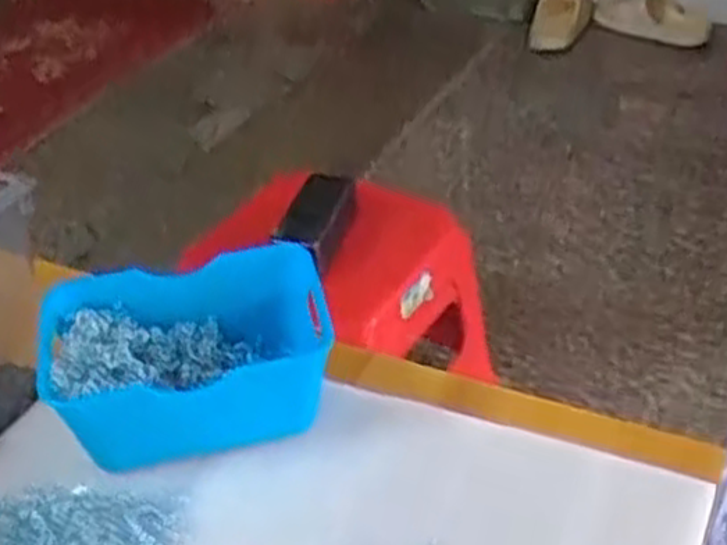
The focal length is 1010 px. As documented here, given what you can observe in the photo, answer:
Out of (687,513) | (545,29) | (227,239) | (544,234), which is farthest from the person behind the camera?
(545,29)

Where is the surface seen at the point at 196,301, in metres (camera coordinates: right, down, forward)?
(-0.098, 0.017, 0.595)

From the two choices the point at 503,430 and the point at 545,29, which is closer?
the point at 503,430

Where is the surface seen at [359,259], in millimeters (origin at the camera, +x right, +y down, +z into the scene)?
(-5, -14, 1109)

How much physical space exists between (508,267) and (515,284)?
0.084ft

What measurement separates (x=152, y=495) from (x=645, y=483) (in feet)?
0.834

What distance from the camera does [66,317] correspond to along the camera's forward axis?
0.565 m

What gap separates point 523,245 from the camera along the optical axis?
4.860 ft

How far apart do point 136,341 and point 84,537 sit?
11.1 centimetres

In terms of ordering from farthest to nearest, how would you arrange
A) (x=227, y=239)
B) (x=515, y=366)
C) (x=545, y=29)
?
(x=545, y=29) > (x=515, y=366) > (x=227, y=239)

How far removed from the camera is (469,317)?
1181 mm

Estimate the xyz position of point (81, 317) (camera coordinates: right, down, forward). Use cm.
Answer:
(-15.7, 2.5, 56.5)

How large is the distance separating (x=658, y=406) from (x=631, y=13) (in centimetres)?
85.6

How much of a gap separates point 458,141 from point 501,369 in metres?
0.774

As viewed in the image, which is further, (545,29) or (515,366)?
(545,29)

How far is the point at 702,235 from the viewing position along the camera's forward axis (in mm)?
1496

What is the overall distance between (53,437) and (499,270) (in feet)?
3.068

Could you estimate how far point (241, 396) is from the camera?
531 millimetres

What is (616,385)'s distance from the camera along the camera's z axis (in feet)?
4.224

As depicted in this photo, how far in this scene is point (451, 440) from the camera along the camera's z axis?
54.9cm

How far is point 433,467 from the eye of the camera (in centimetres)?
53.7

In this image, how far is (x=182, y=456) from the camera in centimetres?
54.7
